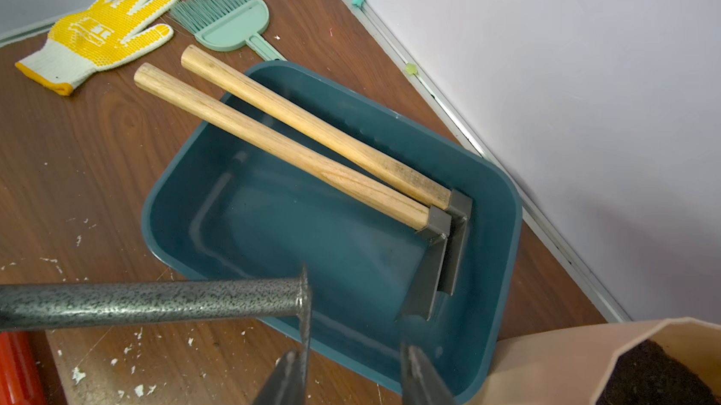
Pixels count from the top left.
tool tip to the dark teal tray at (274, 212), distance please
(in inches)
~11.2 inches.

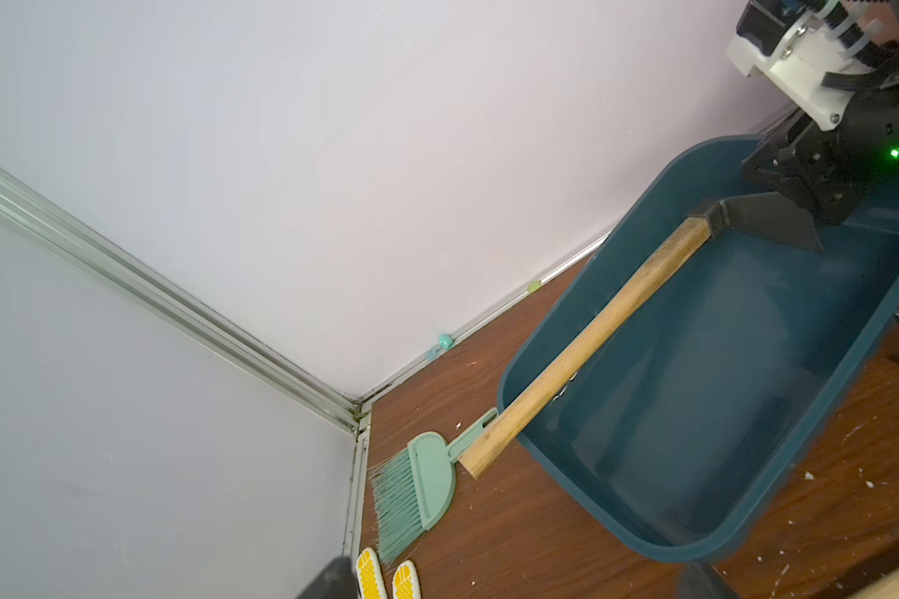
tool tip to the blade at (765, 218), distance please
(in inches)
~16.2 inches.

